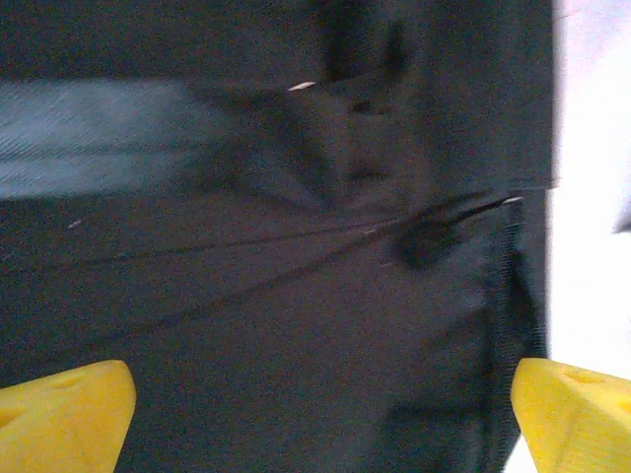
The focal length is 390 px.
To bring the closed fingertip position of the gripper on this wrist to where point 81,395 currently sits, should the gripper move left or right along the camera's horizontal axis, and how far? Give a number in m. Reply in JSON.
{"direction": "left", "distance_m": 0.048}

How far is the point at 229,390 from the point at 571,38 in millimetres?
290

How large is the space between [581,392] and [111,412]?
0.316ft

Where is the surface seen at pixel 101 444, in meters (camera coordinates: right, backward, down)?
(-0.046, -0.082, 0.045)

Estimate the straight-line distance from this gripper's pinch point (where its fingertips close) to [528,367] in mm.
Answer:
48

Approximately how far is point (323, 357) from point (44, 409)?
122mm

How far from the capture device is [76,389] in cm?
7.6

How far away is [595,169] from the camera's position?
258mm

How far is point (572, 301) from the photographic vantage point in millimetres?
255

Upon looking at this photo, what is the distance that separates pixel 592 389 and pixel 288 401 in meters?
0.125

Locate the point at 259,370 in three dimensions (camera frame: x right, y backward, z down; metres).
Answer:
(-0.024, -0.166, 0.058)

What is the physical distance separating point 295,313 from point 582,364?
0.215 metres

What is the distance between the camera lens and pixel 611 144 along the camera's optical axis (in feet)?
0.860

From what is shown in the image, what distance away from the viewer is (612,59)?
0.259 m

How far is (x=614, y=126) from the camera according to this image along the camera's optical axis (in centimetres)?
26.3

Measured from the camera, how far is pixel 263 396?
16.6 cm

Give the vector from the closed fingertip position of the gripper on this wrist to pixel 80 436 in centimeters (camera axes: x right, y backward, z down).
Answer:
(-4.8, 1.8, 0.4)

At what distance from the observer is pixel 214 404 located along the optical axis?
0.159 metres

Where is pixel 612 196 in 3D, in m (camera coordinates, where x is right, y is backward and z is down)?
(0.204, -0.264, -0.027)

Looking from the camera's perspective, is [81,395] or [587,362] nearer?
[81,395]

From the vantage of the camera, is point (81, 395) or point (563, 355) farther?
point (563, 355)

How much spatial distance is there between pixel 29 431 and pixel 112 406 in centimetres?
2.4

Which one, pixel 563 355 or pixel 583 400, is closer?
pixel 583 400

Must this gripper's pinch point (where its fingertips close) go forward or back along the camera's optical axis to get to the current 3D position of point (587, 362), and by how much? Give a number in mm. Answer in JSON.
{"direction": "forward", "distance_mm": 168}

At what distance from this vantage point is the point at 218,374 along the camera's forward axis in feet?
0.522
